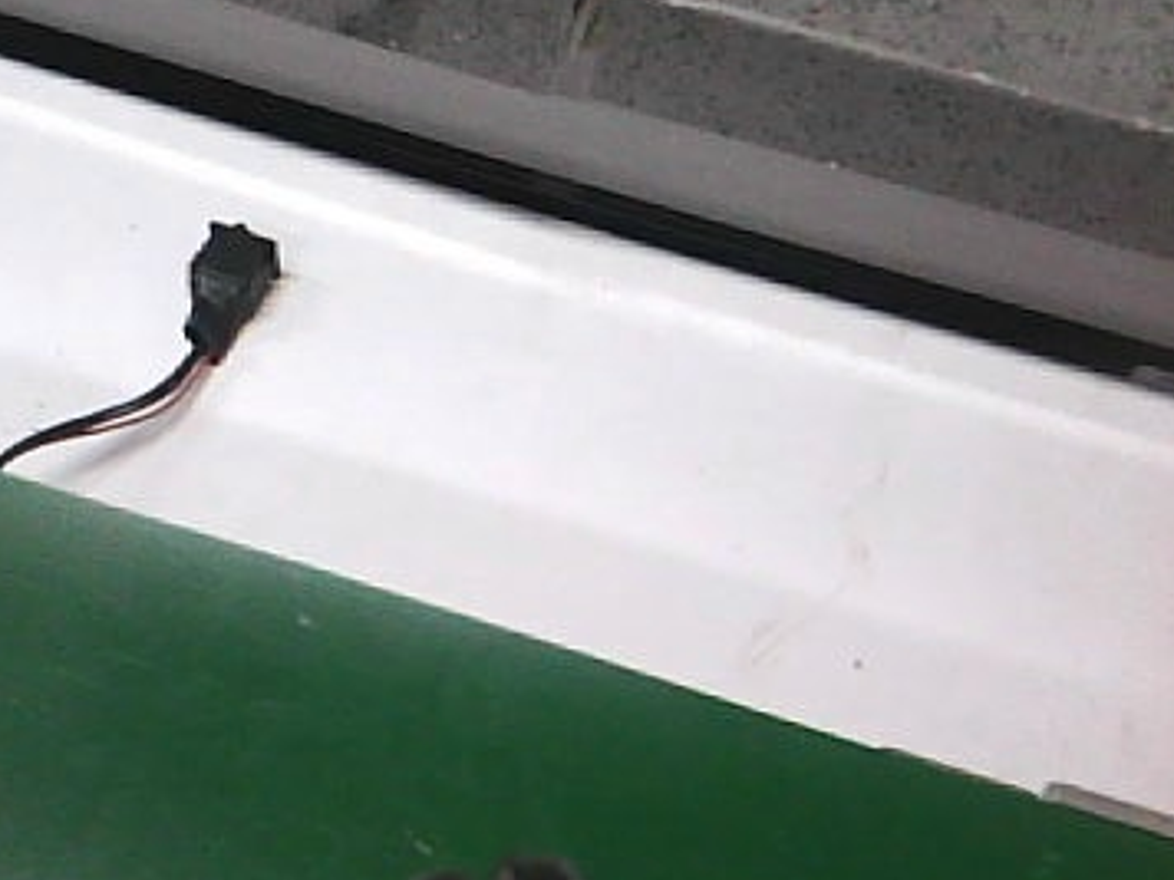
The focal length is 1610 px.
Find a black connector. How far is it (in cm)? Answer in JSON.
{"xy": [235, 265], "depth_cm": 45.3}
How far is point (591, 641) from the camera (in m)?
0.409
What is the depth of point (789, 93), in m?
0.407
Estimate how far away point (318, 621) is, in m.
0.332
